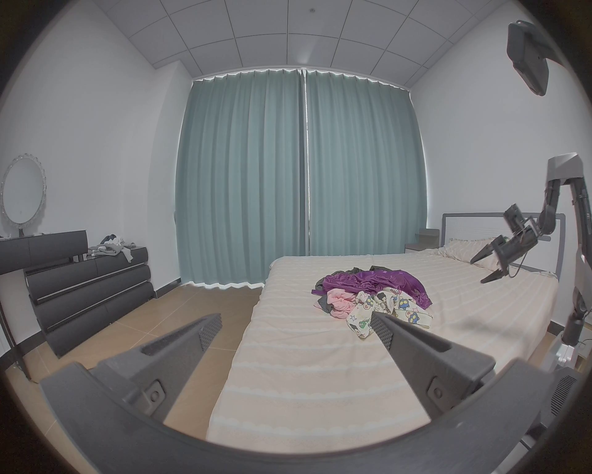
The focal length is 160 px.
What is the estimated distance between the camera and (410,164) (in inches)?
69.03

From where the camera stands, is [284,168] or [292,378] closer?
[292,378]

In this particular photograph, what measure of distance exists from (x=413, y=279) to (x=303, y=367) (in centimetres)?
57.7

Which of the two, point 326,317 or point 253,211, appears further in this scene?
point 253,211

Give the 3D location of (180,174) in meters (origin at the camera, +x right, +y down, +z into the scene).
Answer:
(-1.411, -0.777, 1.639)

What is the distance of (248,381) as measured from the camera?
26.2 centimetres

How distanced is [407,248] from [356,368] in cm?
211.6

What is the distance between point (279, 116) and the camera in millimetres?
1626

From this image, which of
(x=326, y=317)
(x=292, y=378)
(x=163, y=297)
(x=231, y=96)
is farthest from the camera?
(x=231, y=96)

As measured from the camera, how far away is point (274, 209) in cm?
173.9

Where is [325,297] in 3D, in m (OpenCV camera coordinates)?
(0.119, 0.239, 0.599)

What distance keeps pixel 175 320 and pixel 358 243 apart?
6.555 feet

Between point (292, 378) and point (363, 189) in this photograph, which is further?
point (363, 189)

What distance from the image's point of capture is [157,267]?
4.522 feet

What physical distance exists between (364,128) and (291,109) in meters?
0.95

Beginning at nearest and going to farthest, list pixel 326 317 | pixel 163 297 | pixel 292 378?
1. pixel 292 378
2. pixel 326 317
3. pixel 163 297

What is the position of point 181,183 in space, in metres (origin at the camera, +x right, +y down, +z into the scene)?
(-1.397, -0.658, 1.651)

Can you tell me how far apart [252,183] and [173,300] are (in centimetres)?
154.2

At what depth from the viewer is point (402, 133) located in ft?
5.58

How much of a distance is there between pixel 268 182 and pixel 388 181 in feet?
4.84

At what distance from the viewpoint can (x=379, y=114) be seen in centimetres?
166.7

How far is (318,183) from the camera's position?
67.88 inches

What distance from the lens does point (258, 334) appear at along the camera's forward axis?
43.6cm
